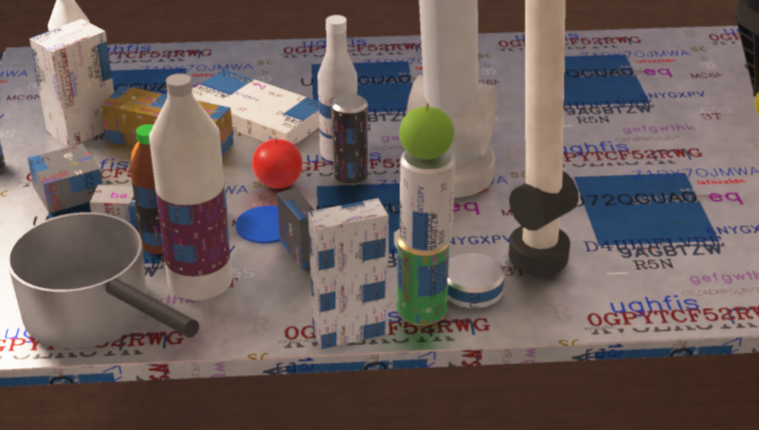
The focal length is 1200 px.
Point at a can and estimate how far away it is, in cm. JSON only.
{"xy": [350, 139], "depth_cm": 179.3}
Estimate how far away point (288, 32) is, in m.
3.720
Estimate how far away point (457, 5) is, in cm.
161.4
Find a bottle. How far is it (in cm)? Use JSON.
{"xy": [191, 195], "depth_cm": 152.0}
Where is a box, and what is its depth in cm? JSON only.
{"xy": [349, 272], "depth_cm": 147.9}
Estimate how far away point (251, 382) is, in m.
2.430
